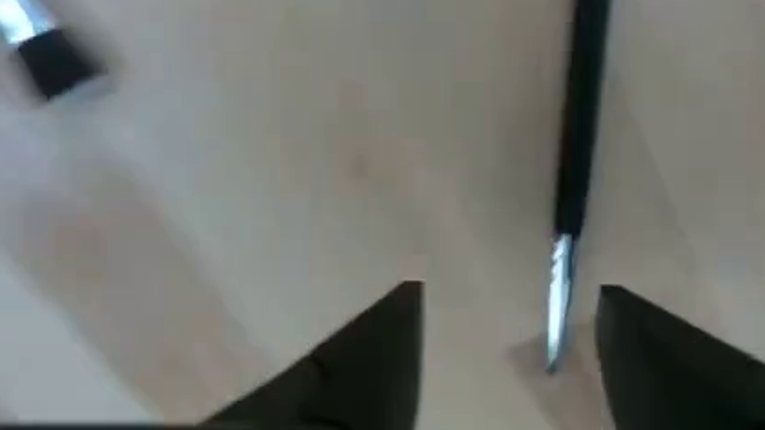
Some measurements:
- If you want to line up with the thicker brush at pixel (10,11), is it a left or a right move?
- Left.
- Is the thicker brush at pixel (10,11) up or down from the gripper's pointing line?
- Up.
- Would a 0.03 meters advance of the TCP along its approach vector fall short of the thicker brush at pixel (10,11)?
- No.
